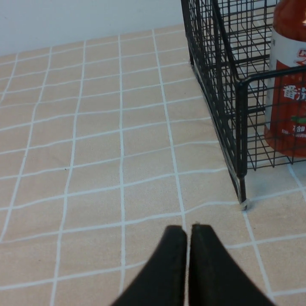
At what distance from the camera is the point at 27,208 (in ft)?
1.080

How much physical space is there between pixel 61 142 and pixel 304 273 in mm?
255

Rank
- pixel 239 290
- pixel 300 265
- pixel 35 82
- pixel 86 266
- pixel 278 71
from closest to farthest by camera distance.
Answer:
1. pixel 239 290
2. pixel 278 71
3. pixel 300 265
4. pixel 86 266
5. pixel 35 82

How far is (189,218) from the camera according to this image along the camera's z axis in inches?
11.44

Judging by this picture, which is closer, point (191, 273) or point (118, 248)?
point (191, 273)

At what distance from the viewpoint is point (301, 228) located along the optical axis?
267 millimetres

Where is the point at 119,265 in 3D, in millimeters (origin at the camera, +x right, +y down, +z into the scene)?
(-23, 80, 272)

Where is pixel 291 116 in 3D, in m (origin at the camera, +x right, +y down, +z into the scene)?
(0.089, -0.023, 0.242)

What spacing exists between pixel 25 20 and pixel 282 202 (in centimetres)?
42.6

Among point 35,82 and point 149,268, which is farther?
point 35,82

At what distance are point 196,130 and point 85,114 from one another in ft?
0.416

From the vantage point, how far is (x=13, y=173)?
14.46 inches

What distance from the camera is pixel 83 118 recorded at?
1.363 feet

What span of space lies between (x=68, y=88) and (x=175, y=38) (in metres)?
0.163

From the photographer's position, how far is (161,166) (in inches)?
13.35

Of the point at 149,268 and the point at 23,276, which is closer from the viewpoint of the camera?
the point at 149,268

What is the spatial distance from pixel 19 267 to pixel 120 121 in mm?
175

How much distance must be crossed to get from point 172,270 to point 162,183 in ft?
0.781

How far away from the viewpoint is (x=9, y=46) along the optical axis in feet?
1.829

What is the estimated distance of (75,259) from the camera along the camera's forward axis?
283 millimetres

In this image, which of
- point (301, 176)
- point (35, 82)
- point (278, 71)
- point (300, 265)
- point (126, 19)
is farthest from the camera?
point (126, 19)

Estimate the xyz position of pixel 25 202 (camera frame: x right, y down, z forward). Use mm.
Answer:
(-108, 42, 335)

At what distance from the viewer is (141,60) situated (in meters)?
0.494
